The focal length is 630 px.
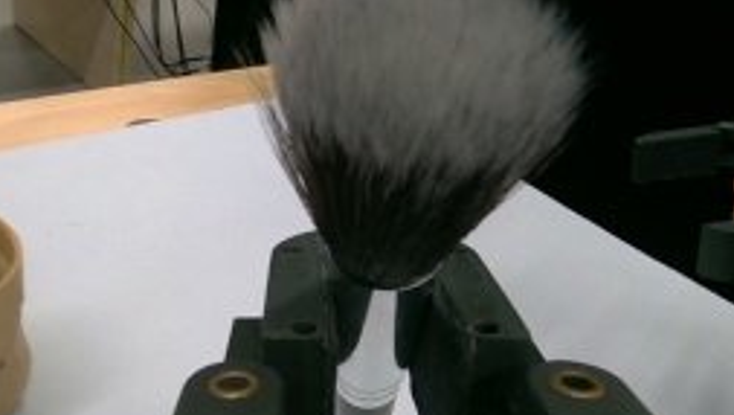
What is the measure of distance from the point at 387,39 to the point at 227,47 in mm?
1611

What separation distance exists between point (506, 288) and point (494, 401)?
1.237 ft

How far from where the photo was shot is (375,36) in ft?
0.234

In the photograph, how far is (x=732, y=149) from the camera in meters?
0.334

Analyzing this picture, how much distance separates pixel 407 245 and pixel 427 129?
0.050 ft

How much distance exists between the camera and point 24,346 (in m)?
0.241

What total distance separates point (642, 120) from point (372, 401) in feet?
3.335

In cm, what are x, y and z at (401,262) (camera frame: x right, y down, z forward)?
(0.4, 0.7, 7.9)

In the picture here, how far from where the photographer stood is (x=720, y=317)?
1.635 ft

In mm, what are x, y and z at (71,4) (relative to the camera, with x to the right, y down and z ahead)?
(-831, -570, 1726)

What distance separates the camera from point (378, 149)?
0.229 ft

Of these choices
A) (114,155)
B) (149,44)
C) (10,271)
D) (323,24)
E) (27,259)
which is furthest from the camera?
(149,44)

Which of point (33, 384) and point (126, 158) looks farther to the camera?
point (126, 158)

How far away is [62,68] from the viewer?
181.6 centimetres

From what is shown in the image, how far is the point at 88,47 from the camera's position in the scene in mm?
1728

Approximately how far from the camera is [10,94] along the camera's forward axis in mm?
1611

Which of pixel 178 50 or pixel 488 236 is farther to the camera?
pixel 178 50

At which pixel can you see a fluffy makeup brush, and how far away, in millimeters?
(416, 105), 69 millimeters
